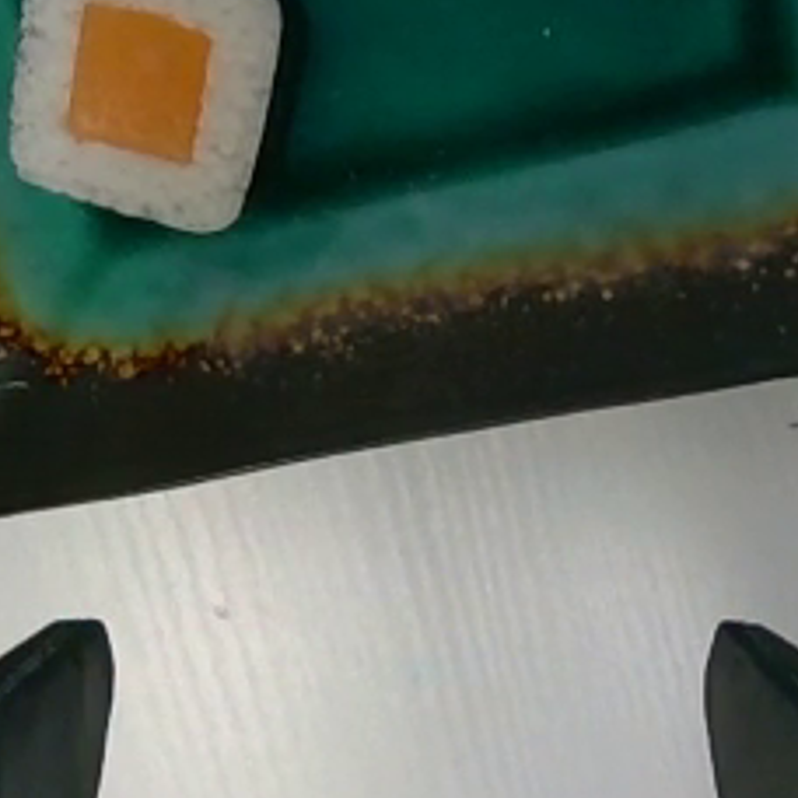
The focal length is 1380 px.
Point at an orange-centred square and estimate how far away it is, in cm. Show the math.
Position in the image: (145, 61)
Endpoints: (126, 150), (151, 12)
Size in pixels = sqrt((151 - 126)^2 + (150 - 12)^2) = 140 px
Physical size ≈ 2.1 cm
Depth = focal length * physical size / size in pixels = 1380 * 2.1 / 140 = 20.7 cm
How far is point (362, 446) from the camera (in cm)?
23.1
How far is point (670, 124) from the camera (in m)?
0.220
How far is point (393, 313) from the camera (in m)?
0.230
